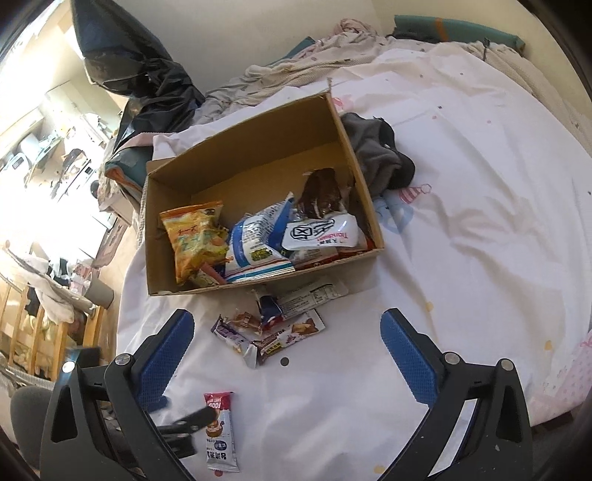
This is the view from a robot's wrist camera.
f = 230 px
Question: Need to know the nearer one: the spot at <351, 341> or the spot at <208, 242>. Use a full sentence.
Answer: From the camera's viewpoint, the closer of the spot at <351, 341> and the spot at <208, 242> is the spot at <351, 341>.

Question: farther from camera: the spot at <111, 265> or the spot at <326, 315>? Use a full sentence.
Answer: Of the spot at <111, 265> and the spot at <326, 315>, the camera is farther from the spot at <111, 265>.

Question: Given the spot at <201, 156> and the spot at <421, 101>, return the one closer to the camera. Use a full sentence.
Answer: Of the spot at <421, 101> and the spot at <201, 156>, the one nearer the lens is the spot at <201, 156>.

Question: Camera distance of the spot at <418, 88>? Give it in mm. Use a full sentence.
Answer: The estimated depth of the spot at <418, 88> from the camera is 405 mm.

